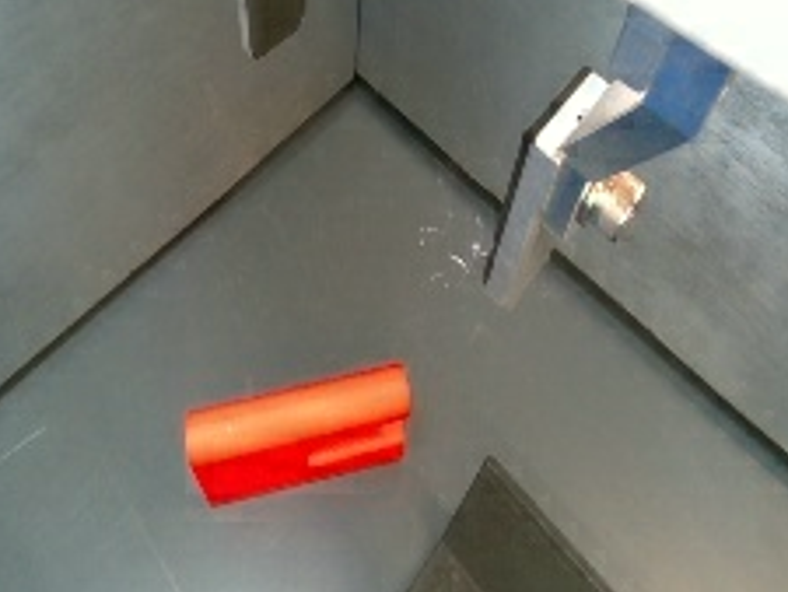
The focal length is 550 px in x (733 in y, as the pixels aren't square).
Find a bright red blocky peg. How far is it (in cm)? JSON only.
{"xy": [299, 432], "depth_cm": 24.3}
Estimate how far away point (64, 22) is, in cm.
30.6
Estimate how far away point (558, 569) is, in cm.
23.3
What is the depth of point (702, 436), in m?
0.291
